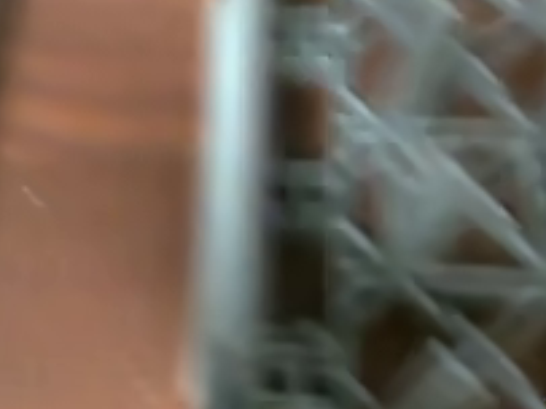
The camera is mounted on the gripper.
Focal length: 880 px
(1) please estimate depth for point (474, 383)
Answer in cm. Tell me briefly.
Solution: The depth of point (474, 383) is 30.3 cm.
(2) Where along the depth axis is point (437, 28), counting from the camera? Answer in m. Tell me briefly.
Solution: The distance between the lens and point (437, 28) is 0.355 m.
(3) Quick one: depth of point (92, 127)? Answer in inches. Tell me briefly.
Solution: Point (92, 127) appears at a camera distance of 13.4 in.
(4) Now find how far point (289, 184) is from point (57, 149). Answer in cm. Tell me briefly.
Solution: Between point (57, 149) and point (289, 184), the distance is 9.1 cm.
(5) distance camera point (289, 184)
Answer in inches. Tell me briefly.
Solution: Along the camera's viewing axis, point (289, 184) is 12.6 in out.
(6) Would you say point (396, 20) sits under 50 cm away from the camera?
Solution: yes
